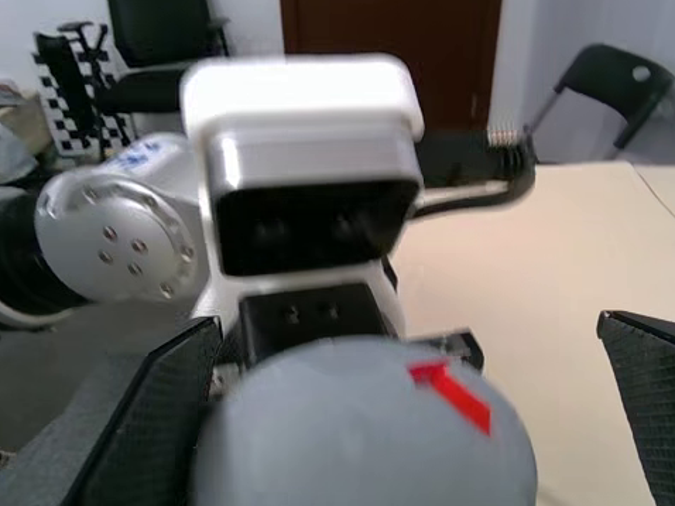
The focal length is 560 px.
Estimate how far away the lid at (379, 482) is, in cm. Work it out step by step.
Actual size: about 4.7 cm
Edge pixels: (192, 482), (535, 482)
Size in the image = 535 - 192 = 343 px
Distance = focal length * actual size / size in the image = 560 * 4.7 / 343 = 7.7 cm
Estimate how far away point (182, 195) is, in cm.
21.0
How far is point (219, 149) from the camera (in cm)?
10.1
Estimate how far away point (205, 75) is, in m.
0.10
